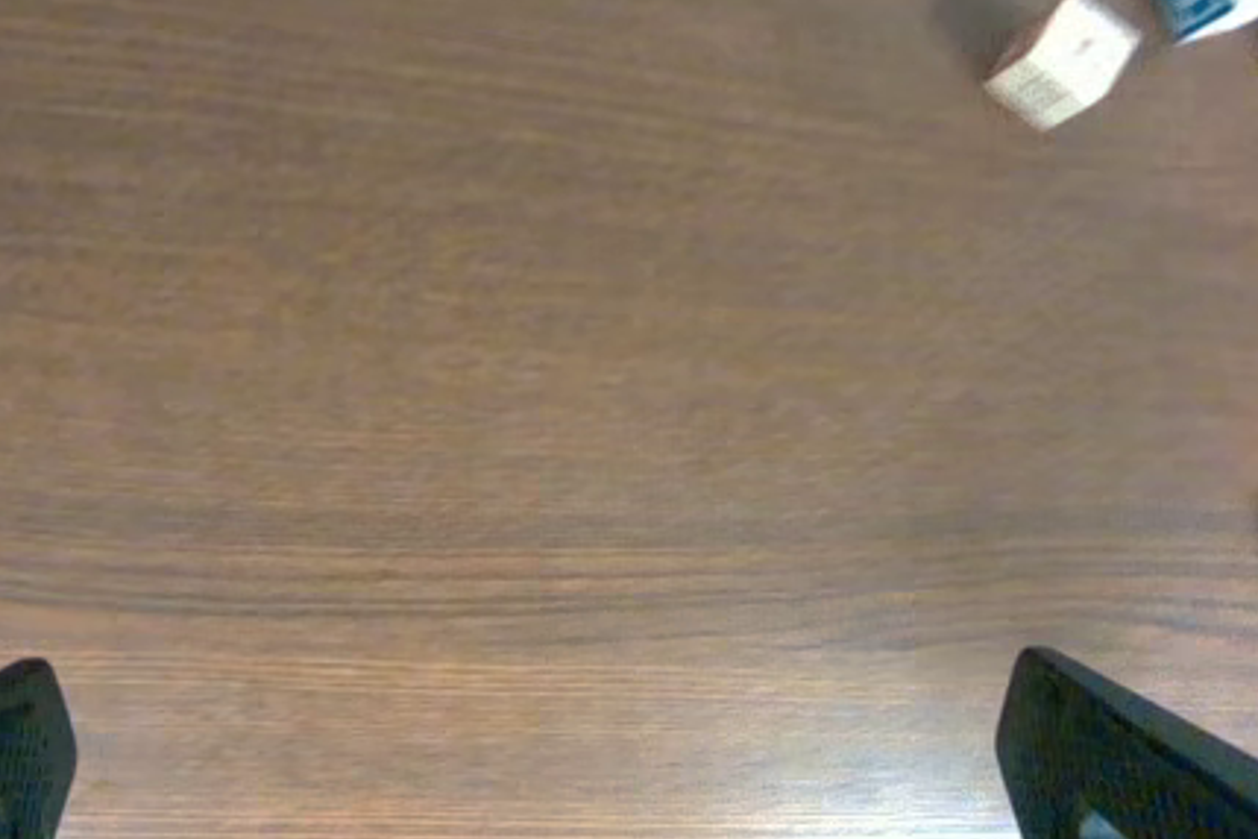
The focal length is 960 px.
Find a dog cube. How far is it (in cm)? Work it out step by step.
Pixel: (1057, 71)
Endpoints: (1025, 32), (1104, 94)
Size in pixels = sqrt((1104 - 1025)^2 + (94 - 32)^2) = 100 px
Actual size: about 3.5 cm
Depth = focal length * actual size / size in pixels = 960 * 3.5 / 100 = 33.6 cm
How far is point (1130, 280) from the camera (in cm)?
36.6
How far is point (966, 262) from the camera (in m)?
0.357
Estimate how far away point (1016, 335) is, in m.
0.356
